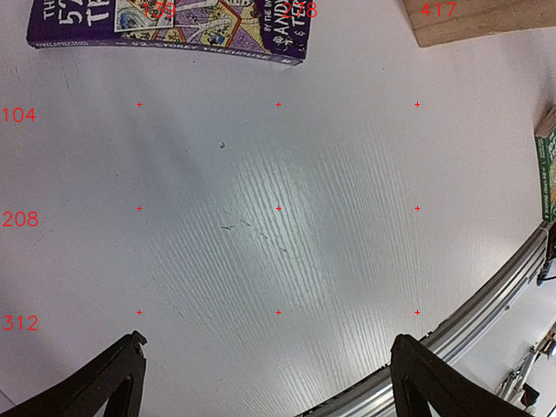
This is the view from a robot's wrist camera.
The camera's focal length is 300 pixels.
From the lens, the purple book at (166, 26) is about 16 cm away.
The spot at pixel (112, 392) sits 7 cm from the camera.
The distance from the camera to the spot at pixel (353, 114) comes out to 23 cm.
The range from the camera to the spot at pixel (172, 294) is 22 cm.
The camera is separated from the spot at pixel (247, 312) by 25 cm.
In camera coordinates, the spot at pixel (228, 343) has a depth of 25 cm.
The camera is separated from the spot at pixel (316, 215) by 25 cm.
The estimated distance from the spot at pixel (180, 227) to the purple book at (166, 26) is 14 cm.
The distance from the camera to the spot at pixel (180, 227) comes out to 21 cm.
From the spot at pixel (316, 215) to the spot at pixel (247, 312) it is 10 cm.
